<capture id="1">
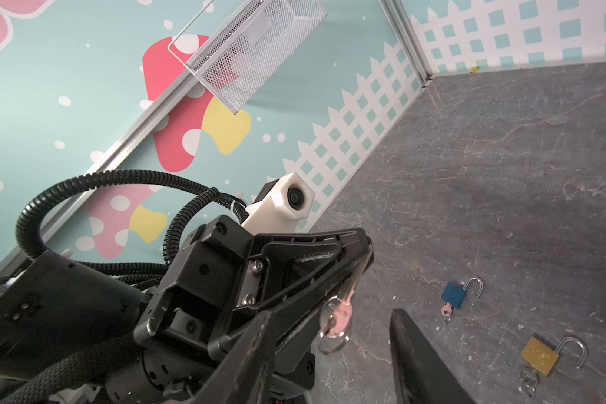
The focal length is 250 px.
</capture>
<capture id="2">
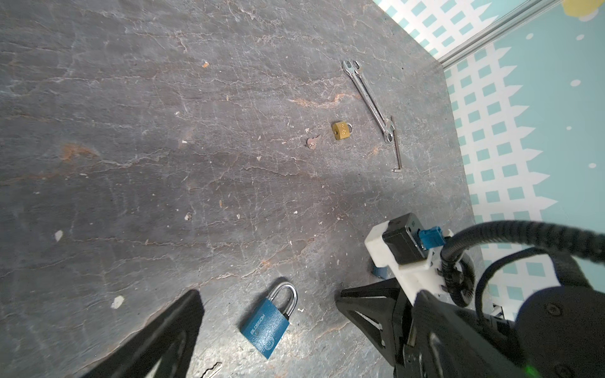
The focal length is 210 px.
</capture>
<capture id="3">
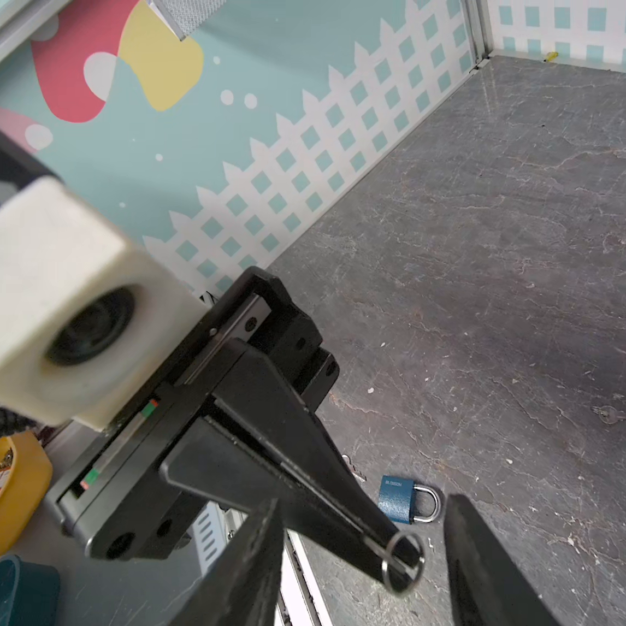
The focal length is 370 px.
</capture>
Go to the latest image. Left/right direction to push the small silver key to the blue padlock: left.
